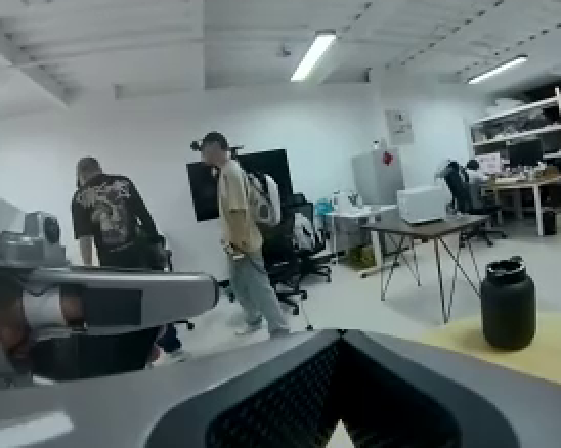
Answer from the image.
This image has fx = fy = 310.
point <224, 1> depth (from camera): 240 centimetres
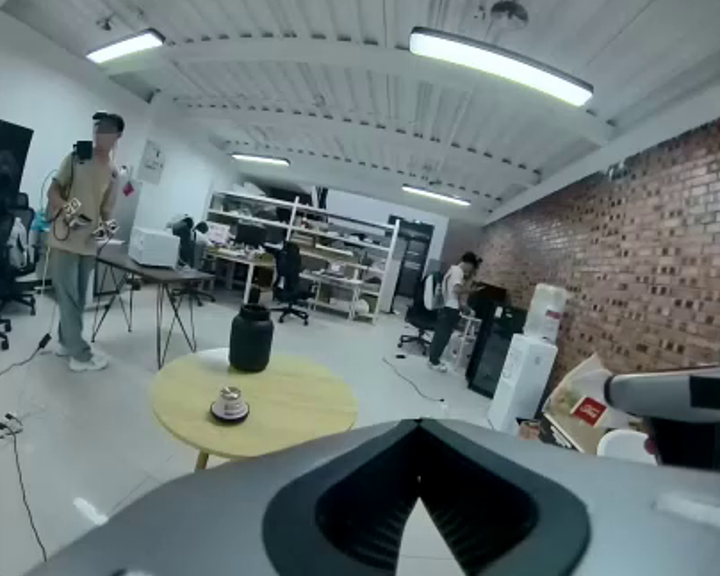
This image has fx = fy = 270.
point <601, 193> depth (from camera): 164 centimetres
